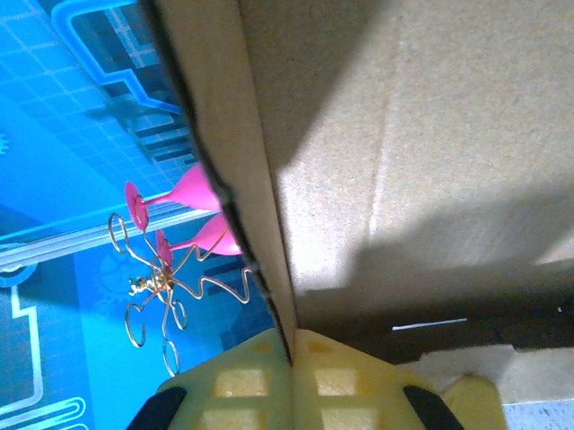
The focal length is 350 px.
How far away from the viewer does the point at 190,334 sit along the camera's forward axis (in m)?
0.803

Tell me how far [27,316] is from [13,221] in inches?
9.43

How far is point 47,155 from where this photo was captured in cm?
56.0

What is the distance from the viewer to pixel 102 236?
84.5 cm

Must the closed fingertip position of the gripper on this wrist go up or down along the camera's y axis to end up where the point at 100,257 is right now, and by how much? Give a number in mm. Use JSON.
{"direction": "down", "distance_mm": 61}

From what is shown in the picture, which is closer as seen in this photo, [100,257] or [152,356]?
[152,356]

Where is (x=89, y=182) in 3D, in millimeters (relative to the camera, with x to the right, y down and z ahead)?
(-381, -70, 667)

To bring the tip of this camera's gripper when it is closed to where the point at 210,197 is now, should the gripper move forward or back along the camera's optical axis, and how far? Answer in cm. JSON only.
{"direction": "forward", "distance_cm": 41.6}

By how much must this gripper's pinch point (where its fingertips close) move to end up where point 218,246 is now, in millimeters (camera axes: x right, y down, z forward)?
(-114, 11, 472)

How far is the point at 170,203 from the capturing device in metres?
0.841

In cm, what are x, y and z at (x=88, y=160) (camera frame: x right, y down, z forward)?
(-34.6, -10.0, 60.3)

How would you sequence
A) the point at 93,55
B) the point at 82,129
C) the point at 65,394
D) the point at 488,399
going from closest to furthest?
the point at 488,399 → the point at 93,55 → the point at 82,129 → the point at 65,394

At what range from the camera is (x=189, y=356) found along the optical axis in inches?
31.09

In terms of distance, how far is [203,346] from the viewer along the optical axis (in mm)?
796

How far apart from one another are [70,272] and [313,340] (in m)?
0.933

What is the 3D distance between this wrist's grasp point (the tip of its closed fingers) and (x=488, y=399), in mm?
107

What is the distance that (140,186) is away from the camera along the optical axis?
0.740 meters

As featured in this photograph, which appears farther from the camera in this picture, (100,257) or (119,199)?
(100,257)

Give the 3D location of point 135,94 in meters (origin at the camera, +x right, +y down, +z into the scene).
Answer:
(-0.215, -0.175, 0.491)

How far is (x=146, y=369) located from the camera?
30.76 inches

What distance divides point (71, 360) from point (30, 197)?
382mm

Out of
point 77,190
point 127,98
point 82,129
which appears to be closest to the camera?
point 127,98

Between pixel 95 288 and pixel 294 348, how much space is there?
0.893 meters

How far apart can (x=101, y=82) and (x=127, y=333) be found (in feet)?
1.891

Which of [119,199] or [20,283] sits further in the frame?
[20,283]

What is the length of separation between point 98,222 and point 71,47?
20.89 inches

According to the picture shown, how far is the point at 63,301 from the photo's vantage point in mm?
822
